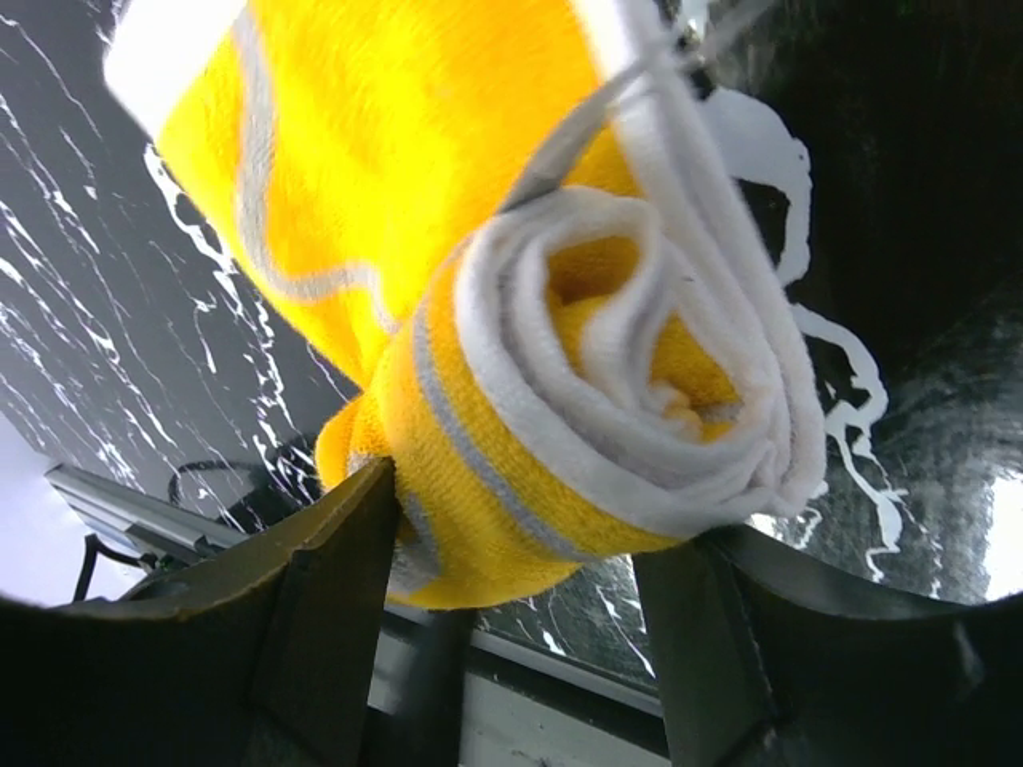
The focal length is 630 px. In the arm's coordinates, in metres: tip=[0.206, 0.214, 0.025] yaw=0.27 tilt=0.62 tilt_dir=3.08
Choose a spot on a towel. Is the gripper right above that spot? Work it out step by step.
Towel: pixel (577, 363)
Going straight down, the gripper lands at: (510, 471)
Gap right in the picture ≈ 0.025 m
Gap up in the picture ≈ 0.052 m
Picture right, in the arm's axes = (cos(yaw), sin(yaw)) = (cos(0.27), sin(0.27)) = (0.964, 0.267)
Picture up, in the arm's axes = (-sin(yaw), cos(yaw)) = (-0.267, 0.964)
Move = gap right * picture right + gap up * picture up = 0.025 * (0.964, 0.267) + 0.052 * (-0.267, 0.964) = (0.010, 0.057) m
New position = tip + move = (0.206, 0.214) + (0.010, 0.057) = (0.216, 0.271) m
Length of the move = sqrt(0.010^2 + 0.057^2) = 0.058 m
Lined up (within 0.02 m)? 0.058 >= 0.02, so no
